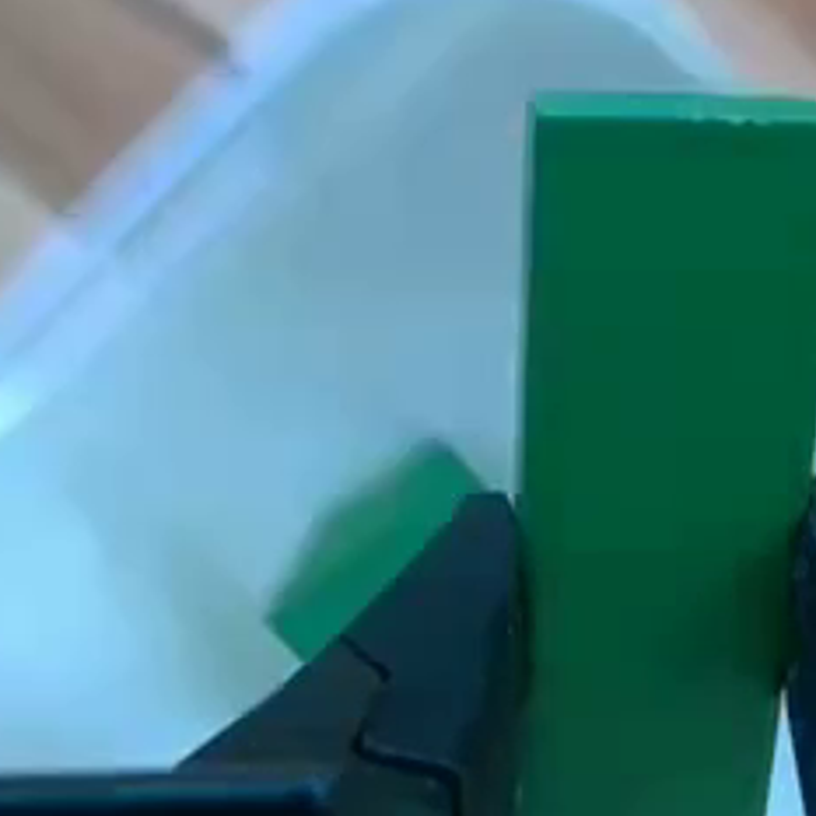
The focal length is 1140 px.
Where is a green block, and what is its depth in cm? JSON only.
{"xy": [691, 183], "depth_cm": 8.4}
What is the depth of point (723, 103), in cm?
8.8
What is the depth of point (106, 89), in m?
0.190
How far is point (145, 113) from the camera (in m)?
0.191
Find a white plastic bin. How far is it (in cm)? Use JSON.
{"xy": [474, 12], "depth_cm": 17.6}
